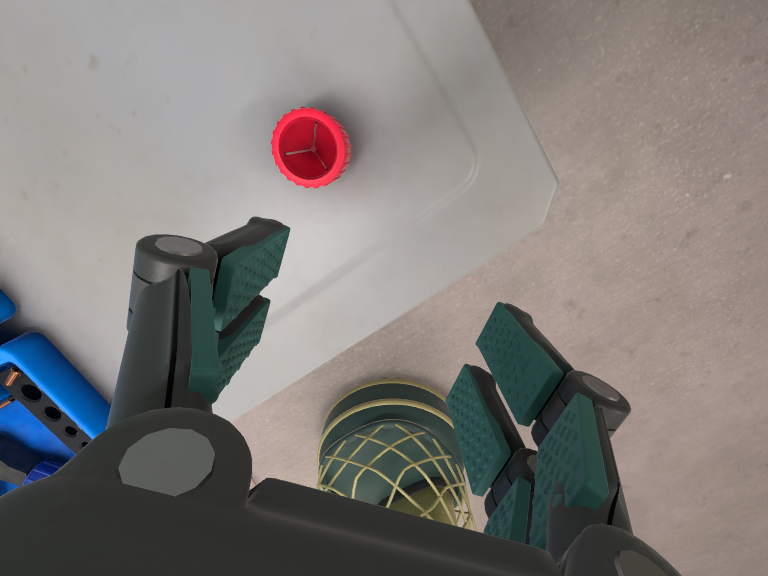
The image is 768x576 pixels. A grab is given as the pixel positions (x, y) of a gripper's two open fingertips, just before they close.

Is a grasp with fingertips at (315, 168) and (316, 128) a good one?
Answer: No

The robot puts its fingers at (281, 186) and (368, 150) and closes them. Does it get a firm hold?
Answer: Yes

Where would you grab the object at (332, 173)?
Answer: [[312, 94], [319, 198]]

